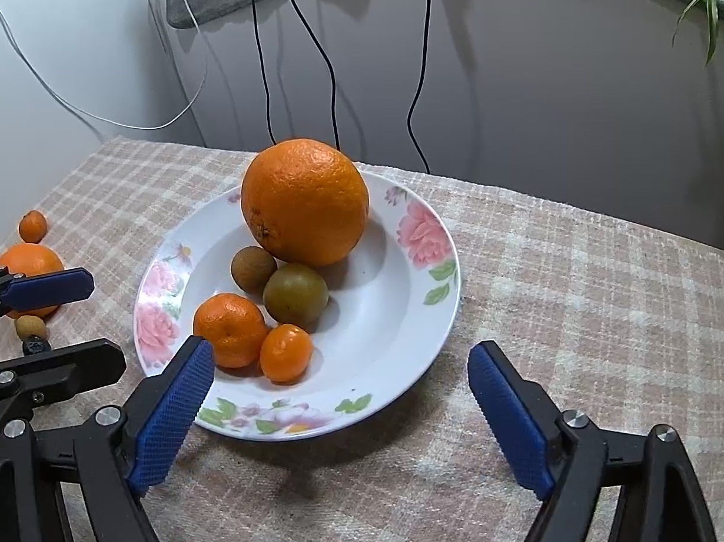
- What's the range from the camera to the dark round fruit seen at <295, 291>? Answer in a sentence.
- The depth is 0.178 m.
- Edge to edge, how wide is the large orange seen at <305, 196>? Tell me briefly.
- Approximately 0.070 m.
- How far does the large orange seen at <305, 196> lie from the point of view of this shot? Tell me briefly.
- About 0.173 m from the camera.
